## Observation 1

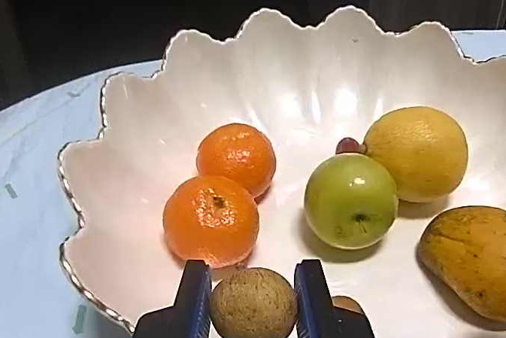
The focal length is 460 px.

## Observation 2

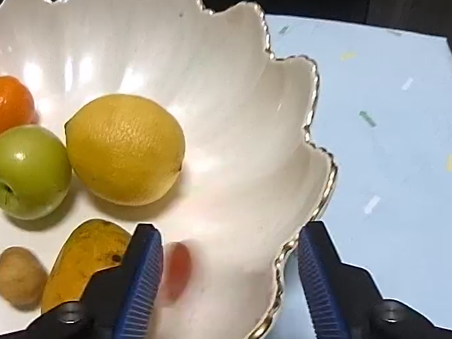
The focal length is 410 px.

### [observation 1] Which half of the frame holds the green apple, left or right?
right

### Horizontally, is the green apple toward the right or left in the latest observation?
left

